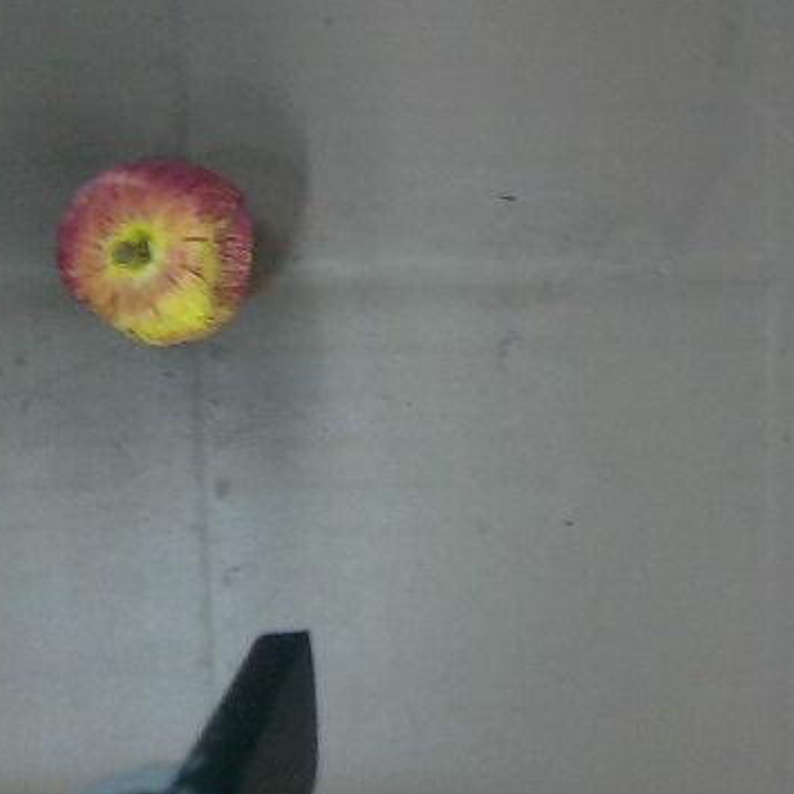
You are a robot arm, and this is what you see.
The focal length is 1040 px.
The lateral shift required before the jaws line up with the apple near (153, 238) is 15.6 cm to the left.
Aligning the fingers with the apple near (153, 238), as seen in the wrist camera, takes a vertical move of 5.1 cm up.
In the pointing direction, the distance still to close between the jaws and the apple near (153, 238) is 21.9 cm.
